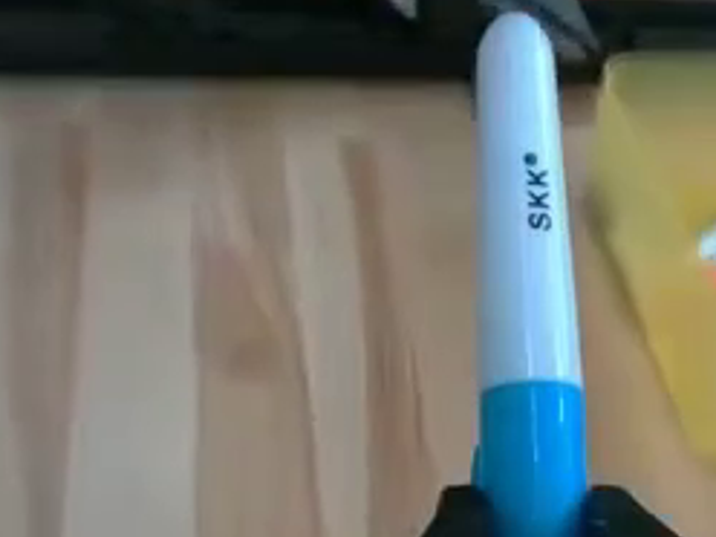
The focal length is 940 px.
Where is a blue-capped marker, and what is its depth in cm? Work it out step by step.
Position in the image: (532, 411)
Opposite edges: (483, 376), (581, 376)
Apparent size = 581 − 483 = 98 px
Physical size ≈ 1.1 cm
Depth = focal length × physical size ÷ apparent size = 940 × 1.1 ÷ 98 = 10.6 cm
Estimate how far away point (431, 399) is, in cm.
37.0
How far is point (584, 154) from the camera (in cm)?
48.2
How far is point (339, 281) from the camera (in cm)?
40.2
